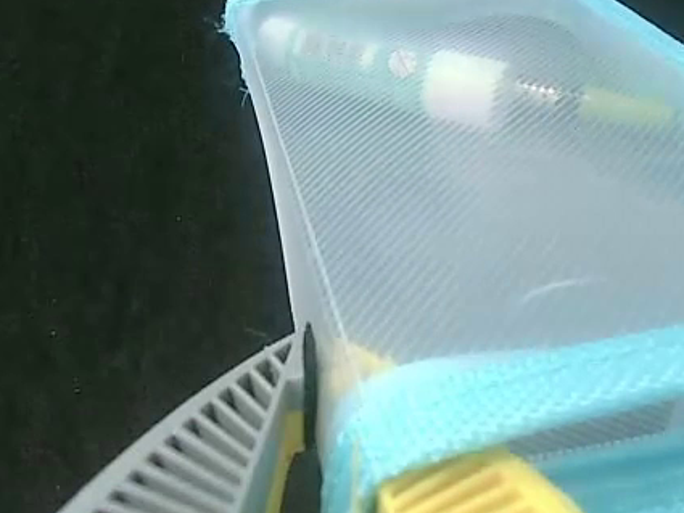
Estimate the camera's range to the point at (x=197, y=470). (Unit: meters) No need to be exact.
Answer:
0.10
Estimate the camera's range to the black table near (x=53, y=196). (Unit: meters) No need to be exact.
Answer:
0.27
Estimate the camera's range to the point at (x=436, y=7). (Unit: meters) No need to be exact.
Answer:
0.27
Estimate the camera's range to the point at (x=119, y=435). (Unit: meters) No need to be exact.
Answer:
0.24
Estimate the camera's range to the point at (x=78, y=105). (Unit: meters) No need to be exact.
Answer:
0.28
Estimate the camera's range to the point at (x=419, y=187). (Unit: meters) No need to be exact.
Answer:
0.21
